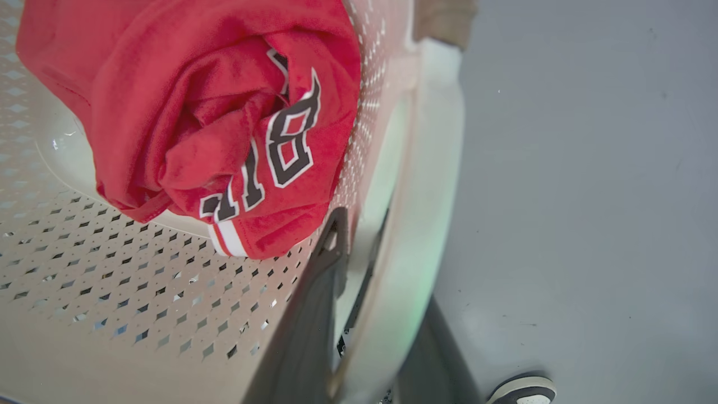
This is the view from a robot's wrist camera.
which farther the spot at (x=218, y=40) or the spot at (x=249, y=174) ... the spot at (x=249, y=174)
the spot at (x=248, y=178) distance from lens ... 15.6 cm
the spot at (x=242, y=114) depth (from camera) ... 14.3 cm
lens-to-spot at (x=240, y=80) distance ... 13.6 cm
